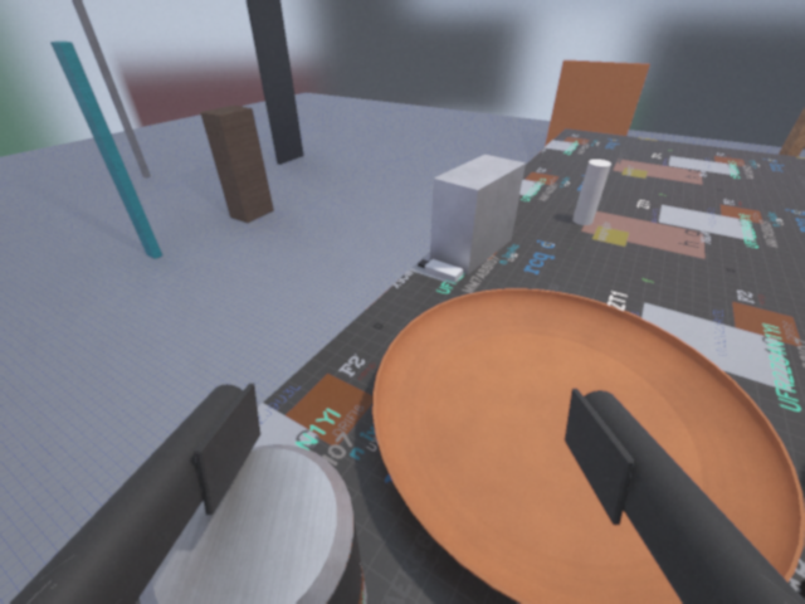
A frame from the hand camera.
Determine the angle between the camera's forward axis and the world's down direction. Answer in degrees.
53

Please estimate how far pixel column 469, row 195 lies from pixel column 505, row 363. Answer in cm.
17

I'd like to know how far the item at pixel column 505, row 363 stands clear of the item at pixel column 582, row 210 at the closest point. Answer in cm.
23

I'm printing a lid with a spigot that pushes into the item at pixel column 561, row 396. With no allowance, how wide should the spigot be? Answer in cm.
26

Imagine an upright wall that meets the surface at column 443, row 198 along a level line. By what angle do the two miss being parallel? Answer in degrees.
0

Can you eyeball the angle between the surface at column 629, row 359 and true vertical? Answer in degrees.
70

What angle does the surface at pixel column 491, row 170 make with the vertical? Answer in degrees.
90

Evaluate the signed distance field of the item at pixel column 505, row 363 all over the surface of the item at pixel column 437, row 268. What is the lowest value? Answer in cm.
6

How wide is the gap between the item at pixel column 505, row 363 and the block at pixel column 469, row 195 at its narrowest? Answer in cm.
7

